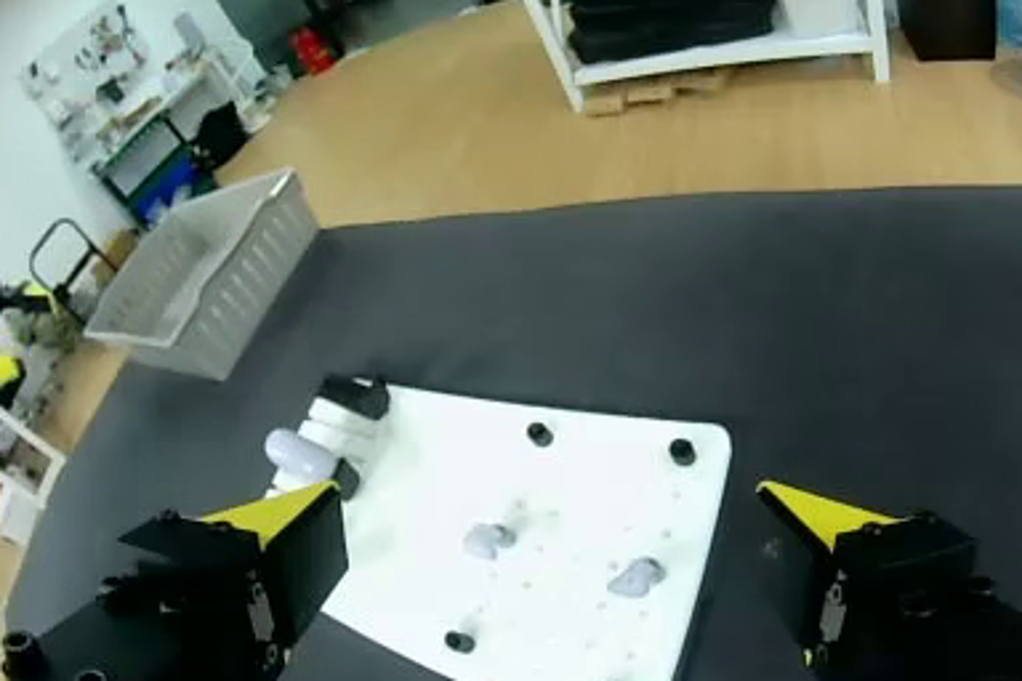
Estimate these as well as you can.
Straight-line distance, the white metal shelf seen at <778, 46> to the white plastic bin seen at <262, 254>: 1711 mm.
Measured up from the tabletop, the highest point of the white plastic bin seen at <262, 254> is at 81 mm.
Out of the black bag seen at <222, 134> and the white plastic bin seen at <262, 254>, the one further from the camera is the black bag.
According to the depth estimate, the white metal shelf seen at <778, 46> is 1654 mm from the camera.
